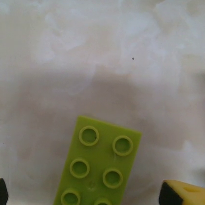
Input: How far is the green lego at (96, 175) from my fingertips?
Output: 0.5 in
